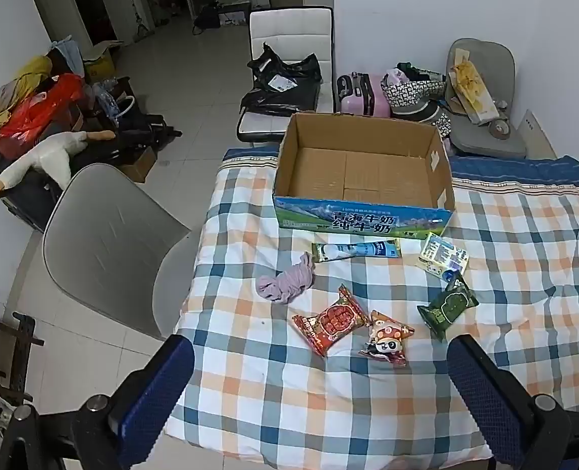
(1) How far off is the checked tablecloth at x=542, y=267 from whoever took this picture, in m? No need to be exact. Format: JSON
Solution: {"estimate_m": 0.52}
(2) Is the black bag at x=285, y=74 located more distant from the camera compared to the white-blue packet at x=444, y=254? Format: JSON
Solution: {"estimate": true}
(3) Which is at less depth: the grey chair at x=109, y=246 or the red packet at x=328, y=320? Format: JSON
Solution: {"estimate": "red packet"}
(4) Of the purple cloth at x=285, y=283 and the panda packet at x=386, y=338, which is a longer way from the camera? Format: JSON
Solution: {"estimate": "purple cloth"}
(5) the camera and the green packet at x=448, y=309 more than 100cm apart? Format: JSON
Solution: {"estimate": false}
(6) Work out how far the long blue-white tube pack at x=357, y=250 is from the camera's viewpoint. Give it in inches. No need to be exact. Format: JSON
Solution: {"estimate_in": 23}
